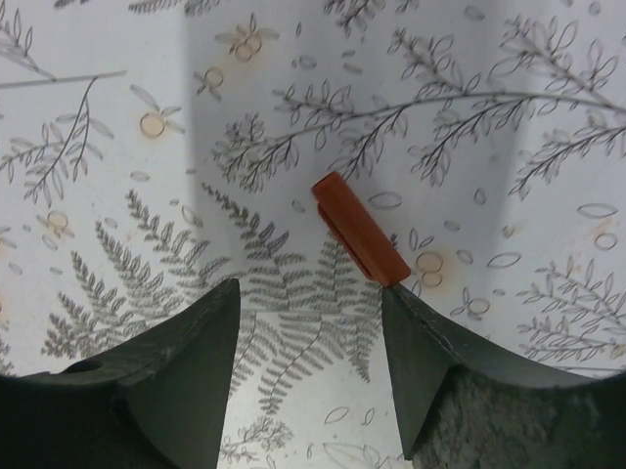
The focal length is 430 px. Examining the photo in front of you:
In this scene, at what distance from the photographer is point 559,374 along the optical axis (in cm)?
7.0

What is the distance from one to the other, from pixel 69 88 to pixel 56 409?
0.131 meters

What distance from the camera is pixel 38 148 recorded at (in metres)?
0.152

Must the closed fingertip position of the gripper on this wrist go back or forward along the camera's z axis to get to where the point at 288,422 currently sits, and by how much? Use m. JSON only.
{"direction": "forward", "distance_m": 0.028}

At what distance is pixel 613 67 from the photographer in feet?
0.396

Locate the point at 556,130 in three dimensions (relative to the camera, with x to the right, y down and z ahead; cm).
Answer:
(7.4, -3.2, 12.8)

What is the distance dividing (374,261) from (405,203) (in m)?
0.022

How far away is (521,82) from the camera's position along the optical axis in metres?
0.125

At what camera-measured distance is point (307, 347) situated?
0.538 feet

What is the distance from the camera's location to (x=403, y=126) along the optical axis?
5.26 inches

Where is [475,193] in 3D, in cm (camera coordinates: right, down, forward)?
(5.3, -1.3, 13.7)

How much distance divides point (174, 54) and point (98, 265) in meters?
0.085

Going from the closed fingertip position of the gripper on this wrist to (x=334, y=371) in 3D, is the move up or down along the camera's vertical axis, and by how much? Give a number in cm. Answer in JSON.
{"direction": "down", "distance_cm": 3.5}

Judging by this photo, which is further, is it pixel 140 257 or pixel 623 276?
pixel 140 257

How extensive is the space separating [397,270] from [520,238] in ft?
0.137

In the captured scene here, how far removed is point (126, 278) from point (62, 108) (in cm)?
6.5

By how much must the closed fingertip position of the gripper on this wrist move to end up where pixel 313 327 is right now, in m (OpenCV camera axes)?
(0.001, 0.016, 0.012)

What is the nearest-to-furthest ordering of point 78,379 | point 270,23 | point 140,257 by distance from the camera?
point 78,379 → point 270,23 → point 140,257

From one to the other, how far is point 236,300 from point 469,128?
92 mm

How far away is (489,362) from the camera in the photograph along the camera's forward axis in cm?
7.7

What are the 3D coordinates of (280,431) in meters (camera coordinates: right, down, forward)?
(-0.014, 0.084, 0.179)

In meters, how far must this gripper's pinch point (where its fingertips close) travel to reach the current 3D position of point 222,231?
0.038

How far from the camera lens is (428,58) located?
126 millimetres

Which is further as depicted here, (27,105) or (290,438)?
(290,438)

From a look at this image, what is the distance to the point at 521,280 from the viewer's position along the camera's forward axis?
5.68 inches

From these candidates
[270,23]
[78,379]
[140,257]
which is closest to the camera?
[78,379]

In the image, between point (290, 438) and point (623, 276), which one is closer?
point (623, 276)
